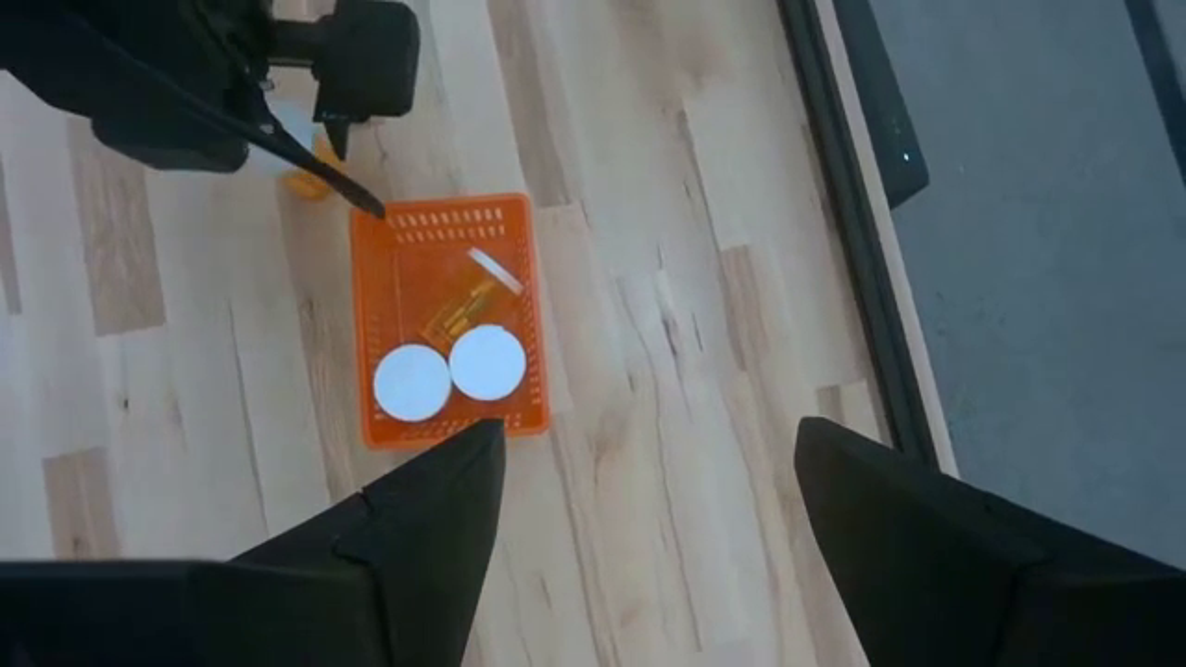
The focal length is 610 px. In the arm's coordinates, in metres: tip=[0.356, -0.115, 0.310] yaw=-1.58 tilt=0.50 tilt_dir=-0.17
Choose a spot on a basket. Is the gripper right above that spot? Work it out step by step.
Basket: pixel (404, 289)
Where the gripper would land: (568, 421)
Offset right in the picture ≈ -0.116 m
Offset up in the picture ≈ 0.091 m
Picture right, in the arm's axes = (cos(yaw), sin(yaw)) = (cos(-1.58), sin(-1.58)) = (-0.009, -1.000)
Picture up, in the arm's axes = (-sin(yaw), cos(yaw)) = (1.000, -0.009)
Move = offset right × picture right + offset up × picture up = -0.116 × (-0.009, -1.000) + 0.091 × (1.000, -0.009) = (0.092, 0.115) m
Goal = tip + move = (0.356, -0.115) + (0.092, 0.115) = (0.448, 0.000) m
Distance to move = √(0.092² + 0.115²) = 0.147 m
Lined up (within 0.02 m)? 0.147 ≥ 0.02, so no
